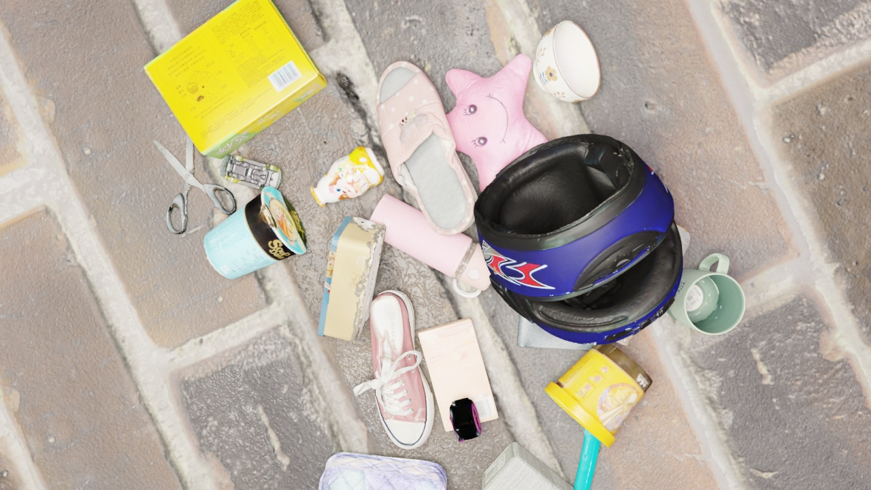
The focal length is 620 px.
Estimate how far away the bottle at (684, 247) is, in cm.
90.9
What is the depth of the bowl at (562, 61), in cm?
89.5
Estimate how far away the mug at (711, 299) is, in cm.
88.7
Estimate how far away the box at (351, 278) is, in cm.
89.2
